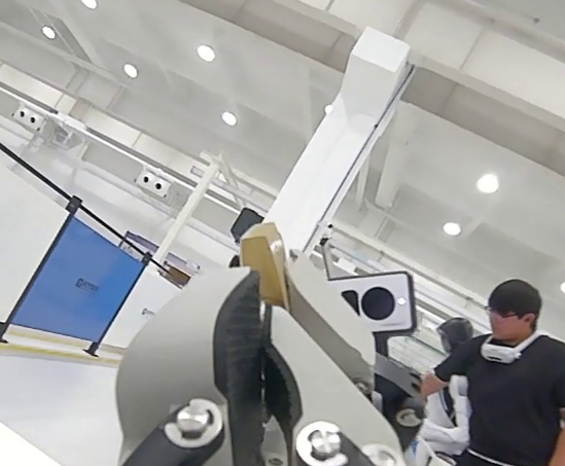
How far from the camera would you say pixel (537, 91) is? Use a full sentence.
The estimated depth of pixel (537, 91) from the camera is 527.0 cm.
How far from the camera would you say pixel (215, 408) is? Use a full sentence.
The estimated depth of pixel (215, 408) from the camera is 10.4 cm.
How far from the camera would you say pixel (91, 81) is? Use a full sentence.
The estimated depth of pixel (91, 81) from the camera is 773.9 cm.
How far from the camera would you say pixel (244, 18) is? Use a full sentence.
The estimated depth of pixel (244, 18) from the camera is 629.9 cm.
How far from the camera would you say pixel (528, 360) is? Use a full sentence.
The estimated depth of pixel (528, 360) from the camera is 171.9 cm.
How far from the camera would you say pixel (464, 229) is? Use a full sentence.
The estimated depth of pixel (464, 229) from the camera is 701.0 cm.
